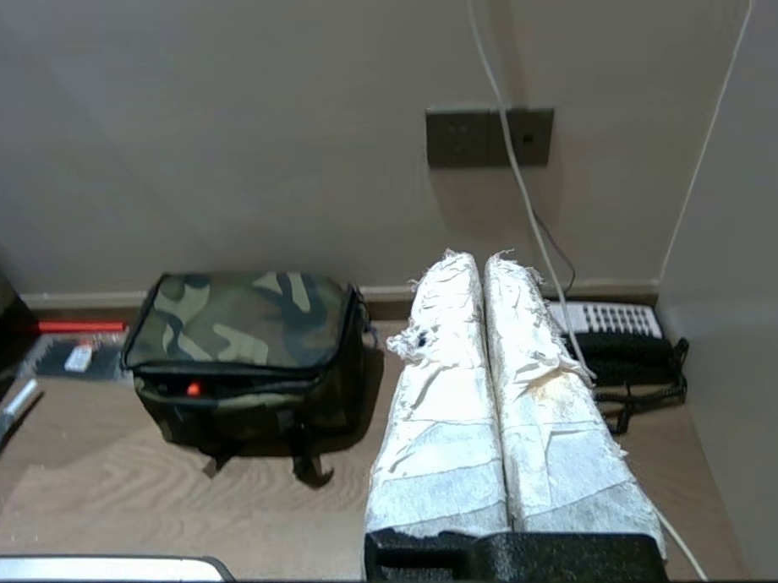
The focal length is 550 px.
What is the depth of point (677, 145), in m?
0.780
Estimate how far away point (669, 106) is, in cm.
73.6
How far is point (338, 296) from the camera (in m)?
0.828
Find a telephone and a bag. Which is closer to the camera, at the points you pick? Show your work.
Telephone: pixel (635, 360), depth: about 87.9 cm
Bag: pixel (244, 353), depth: about 76.0 cm
Compare the depths: 76.0 < 87.9
Answer: bag
